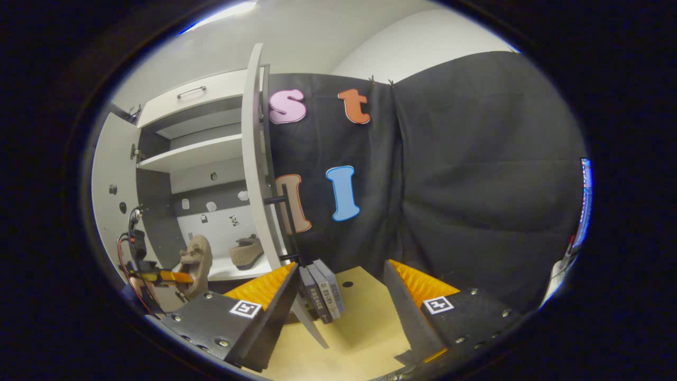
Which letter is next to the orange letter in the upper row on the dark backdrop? The pink letter S
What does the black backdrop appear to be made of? Fabric
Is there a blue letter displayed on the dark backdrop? Yes, a blue letter is displayed on the dark backdrop.
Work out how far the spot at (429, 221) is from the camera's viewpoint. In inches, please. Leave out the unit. 32.4
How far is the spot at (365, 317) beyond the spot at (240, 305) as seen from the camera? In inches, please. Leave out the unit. 19.2
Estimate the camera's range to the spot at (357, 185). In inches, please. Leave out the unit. 37.3
